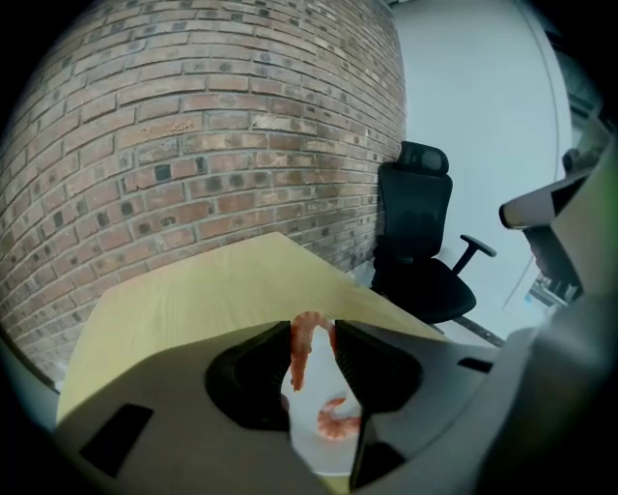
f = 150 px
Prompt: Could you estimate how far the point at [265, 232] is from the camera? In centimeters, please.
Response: Approximately 48.8 centimeters.

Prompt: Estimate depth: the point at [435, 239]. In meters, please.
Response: Approximately 0.787 meters.

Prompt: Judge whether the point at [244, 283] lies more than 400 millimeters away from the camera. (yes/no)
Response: No.

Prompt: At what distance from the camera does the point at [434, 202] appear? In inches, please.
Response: Approximately 28.4 inches.

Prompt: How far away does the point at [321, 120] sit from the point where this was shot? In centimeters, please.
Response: Approximately 43.5 centimeters.

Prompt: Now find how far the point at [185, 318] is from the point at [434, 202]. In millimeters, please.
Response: Approximately 1173 millimeters.

